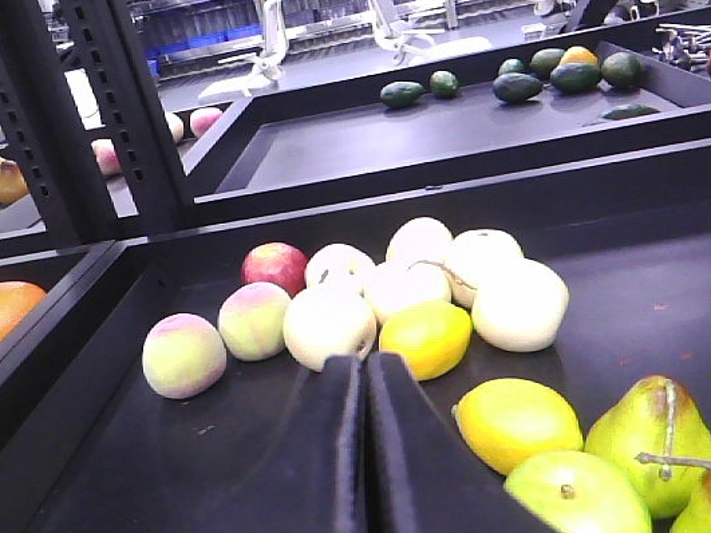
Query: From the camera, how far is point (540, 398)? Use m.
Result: 0.448 metres.
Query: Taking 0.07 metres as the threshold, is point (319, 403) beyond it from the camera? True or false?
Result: True.
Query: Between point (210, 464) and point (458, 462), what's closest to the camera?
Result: Point (458, 462).
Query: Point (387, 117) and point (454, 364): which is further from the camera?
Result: Point (387, 117).
